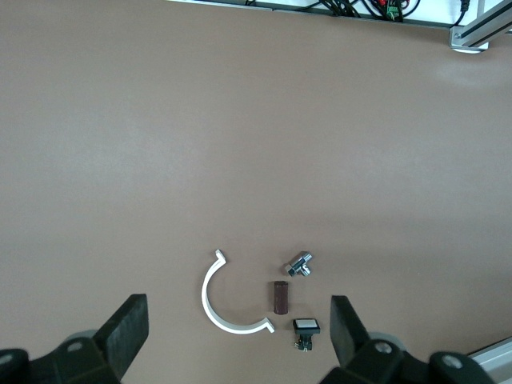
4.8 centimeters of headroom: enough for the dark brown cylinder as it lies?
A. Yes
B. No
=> A. Yes
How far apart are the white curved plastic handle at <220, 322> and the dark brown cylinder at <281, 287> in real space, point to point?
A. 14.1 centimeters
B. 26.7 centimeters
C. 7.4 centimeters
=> A. 14.1 centimeters
